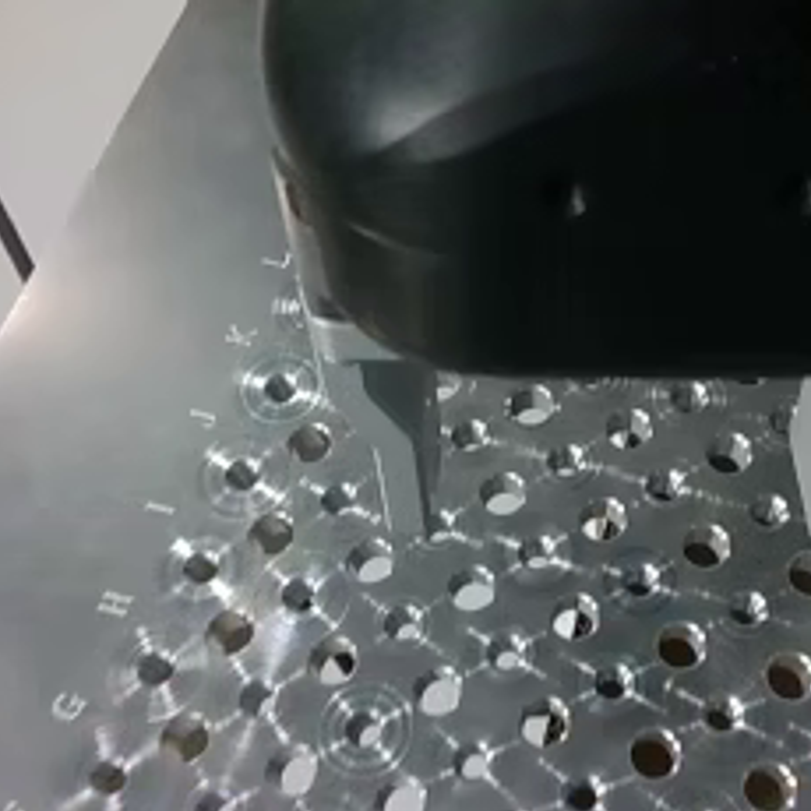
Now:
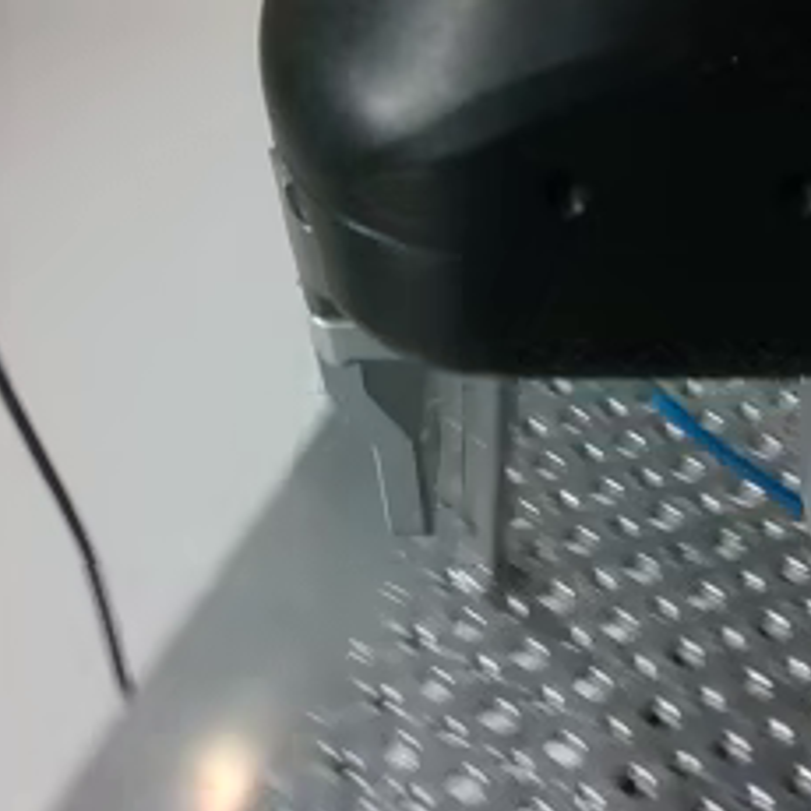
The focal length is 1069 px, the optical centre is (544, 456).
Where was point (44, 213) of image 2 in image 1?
out of view
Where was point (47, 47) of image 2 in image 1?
out of view
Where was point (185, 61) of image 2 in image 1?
out of view
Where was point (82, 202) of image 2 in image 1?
out of view
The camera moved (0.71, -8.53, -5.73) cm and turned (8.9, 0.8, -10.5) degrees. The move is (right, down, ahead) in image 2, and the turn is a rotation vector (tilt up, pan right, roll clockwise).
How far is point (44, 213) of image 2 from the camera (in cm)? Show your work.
Match in image 1: out of view, so can't triangulate
Depth by eye ≈ 41.6 cm
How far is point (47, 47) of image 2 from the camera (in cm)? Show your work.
Match in image 1: out of view, so can't triangulate
Depth by eye ≈ 47.2 cm
